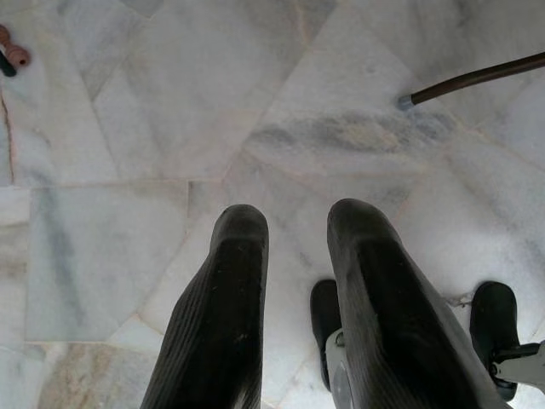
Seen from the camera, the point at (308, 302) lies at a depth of 64 cm.
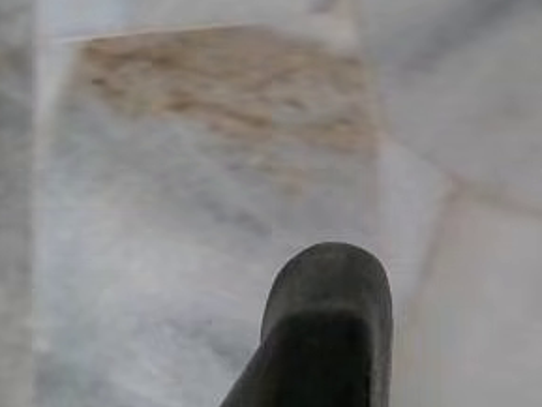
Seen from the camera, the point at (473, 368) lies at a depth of 62 cm.
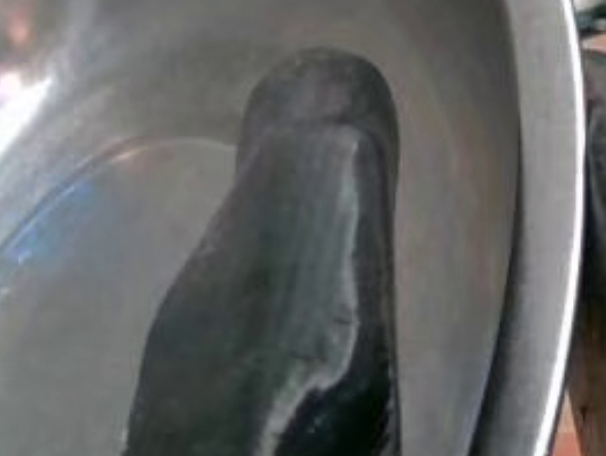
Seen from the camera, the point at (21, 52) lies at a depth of 21 cm.
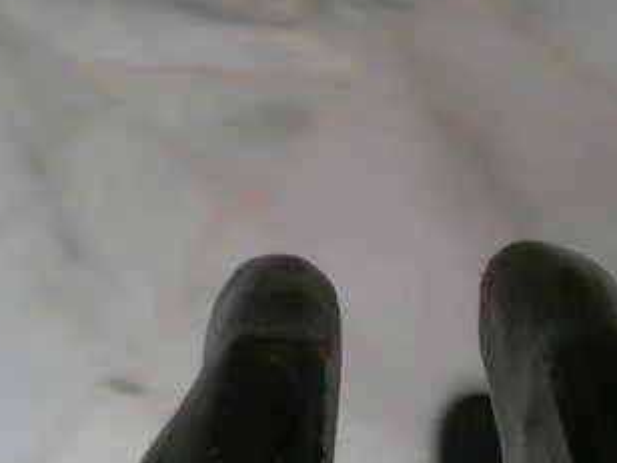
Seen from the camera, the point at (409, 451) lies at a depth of 62 cm.
